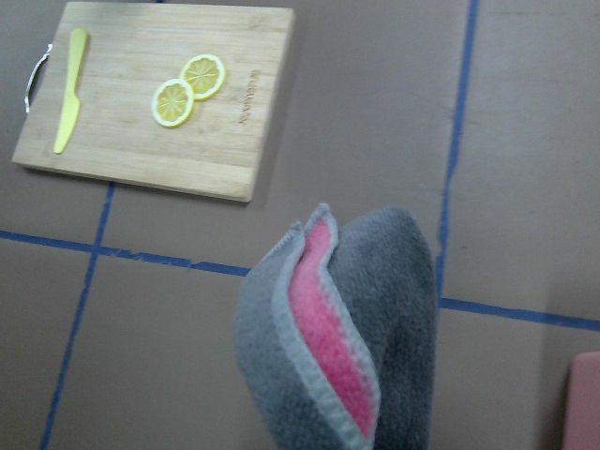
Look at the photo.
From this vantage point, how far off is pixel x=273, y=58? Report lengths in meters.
0.514 m
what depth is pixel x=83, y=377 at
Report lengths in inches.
19.3 in
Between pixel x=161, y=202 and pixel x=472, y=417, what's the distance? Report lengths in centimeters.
40.3 cm
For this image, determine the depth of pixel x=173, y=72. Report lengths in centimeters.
53.8 cm
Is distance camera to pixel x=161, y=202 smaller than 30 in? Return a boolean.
true
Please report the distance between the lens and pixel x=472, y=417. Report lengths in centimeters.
40.2 cm
